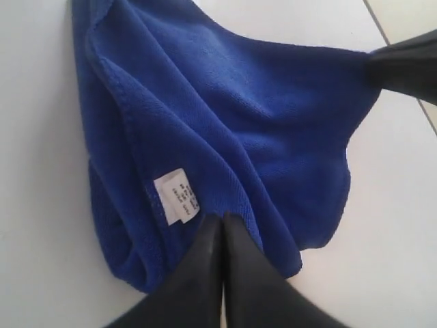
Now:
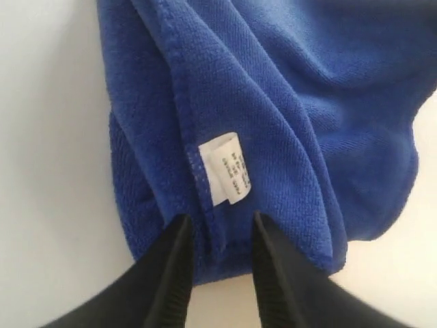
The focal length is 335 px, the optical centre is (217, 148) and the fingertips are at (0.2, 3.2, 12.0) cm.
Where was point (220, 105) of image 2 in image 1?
[166, 149]
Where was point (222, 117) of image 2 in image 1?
[170, 158]
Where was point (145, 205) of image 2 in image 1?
[117, 229]
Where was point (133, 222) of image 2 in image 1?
[109, 243]
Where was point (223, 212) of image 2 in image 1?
[177, 229]
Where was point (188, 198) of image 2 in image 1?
[147, 220]
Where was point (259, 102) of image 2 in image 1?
[198, 145]
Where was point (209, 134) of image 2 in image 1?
[161, 171]
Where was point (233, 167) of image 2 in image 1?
[182, 194]
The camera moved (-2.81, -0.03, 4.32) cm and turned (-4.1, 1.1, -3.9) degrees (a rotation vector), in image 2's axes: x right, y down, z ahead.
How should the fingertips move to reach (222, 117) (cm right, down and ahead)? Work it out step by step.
Match in image 1: (170, 158)
Lens distortion: small
Corrected for the turn = (170, 158) rotated by (4.1, -1.1, 3.9) degrees = (164, 131)
Parallax in x = 164 − 222 = -58 px
Pixels from centre = 164 − 217 = -53 px
Depth = (focal length × move right − pixels from centre × move ahead) / parallax = (335 × (-2.81) − (-53) × 4.32) / (-58) = (-941.35 − (-228.96)) / (-58) = -712.39 / (-58) = 12.3 cm
Right of the camera = (x − centre x) × depth / focal length = (222 − 217) × 12.3 / 335 = 0.2 cm
Down from the camera = (y − centre y) × depth / focal length = (117 − 148) × 12.3 / 335 = -1.1 cm
Offset = (right, down, depth) − fingertips = (0.2, -1.1, 12.3) − (0.2, 3.2, 12.0) = (0.0, -4.3, 0.3) cm
Would the fingertips close on that exact spot? no
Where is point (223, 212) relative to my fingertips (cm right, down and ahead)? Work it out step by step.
Match in image 1: (177, 229)
Lens distortion: small
Corrected for the turn = (177, 229) rotated by (4.1, -1.1, 3.9) degrees = (167, 201)
Parallax in x = 167 − 223 = -56 px
Pixels from centre = 167 − 217 = -50 px
Depth = (focal length × move right − pixels from centre × move ahead) / parallax = (335 × (-2.81) − (-50) × 4.32) / (-56) = (-941.35 − (-216)) / (-56) = -725.35 / (-56) = 13.0 cm
Right of the camera = (x − centre x) × depth / focal length = (223 − 217) × 13.0 / 335 = 0.2 cm
Down from the camera = (y − centre y) × depth / focal length = (212 − 148) × 13.0 / 335 = 2.5 cm
Offset = (right, down, depth) − fingertips = (0.2, 2.5, 13.0) − (0.2, 3.2, 12.0) = (0.0, -0.7, 1.0) cm
Would the fingertips close on that exact spot? maybe
